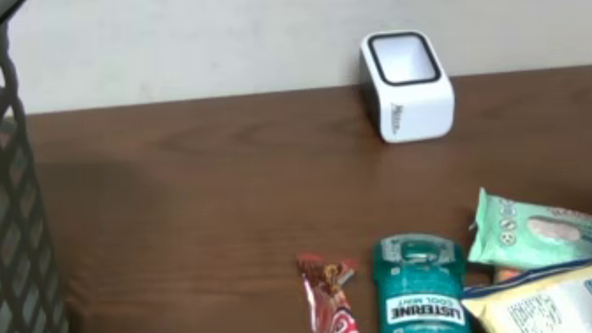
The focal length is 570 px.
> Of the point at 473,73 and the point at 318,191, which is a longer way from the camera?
Probably the point at 473,73.
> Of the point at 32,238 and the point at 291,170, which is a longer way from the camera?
Probably the point at 291,170.
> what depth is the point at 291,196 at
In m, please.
0.582 m or so.
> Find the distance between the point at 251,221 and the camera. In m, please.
0.553 m, roughly.
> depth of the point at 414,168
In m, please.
Close to 0.613 m.
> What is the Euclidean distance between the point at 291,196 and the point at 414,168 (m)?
I'd say 0.139 m.
